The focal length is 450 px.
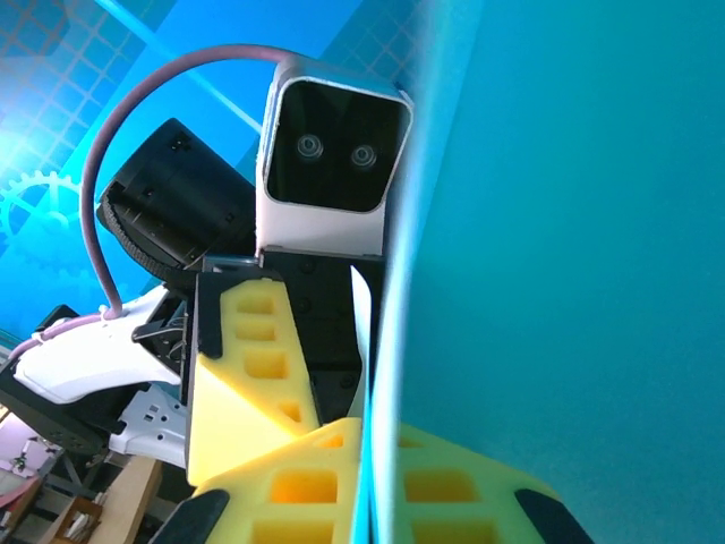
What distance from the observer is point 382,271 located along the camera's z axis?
168 mm

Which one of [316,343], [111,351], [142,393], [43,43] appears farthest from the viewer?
[43,43]

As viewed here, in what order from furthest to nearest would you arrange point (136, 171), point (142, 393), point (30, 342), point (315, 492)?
point (142, 393), point (30, 342), point (136, 171), point (315, 492)

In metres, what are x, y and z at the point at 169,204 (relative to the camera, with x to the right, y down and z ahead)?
(-0.092, -0.034, 0.209)

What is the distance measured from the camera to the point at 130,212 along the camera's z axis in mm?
208

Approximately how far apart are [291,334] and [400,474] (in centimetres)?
5.9

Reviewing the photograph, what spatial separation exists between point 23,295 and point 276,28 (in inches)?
21.63

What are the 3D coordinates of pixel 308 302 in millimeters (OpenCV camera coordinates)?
(-20, 9, 163)

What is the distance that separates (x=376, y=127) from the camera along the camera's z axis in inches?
5.71

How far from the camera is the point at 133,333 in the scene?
11.79 inches

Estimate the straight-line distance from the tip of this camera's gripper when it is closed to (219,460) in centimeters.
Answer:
4.2

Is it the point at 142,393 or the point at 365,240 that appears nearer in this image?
the point at 365,240

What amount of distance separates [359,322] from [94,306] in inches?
26.52

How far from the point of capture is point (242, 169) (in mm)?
642

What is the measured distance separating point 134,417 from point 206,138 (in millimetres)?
376

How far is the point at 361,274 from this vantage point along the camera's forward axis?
167 millimetres

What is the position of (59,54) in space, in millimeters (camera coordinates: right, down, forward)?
(-390, -284, 562)

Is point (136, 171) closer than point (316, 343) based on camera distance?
No

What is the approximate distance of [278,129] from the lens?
14.3cm

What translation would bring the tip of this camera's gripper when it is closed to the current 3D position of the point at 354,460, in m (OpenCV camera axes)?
(-0.003, -0.005, -0.021)

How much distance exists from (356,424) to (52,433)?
0.426m

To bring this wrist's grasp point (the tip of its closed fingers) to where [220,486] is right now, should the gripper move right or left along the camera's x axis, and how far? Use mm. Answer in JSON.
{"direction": "left", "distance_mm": 22}

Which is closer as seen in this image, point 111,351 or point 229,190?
point 229,190

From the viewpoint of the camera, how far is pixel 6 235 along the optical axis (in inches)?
25.08

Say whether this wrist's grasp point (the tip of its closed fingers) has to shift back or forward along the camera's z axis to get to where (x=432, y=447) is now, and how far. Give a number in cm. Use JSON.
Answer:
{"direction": "back", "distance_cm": 1.7}

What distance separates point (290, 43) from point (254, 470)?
0.680 metres

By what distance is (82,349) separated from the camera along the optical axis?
343 mm
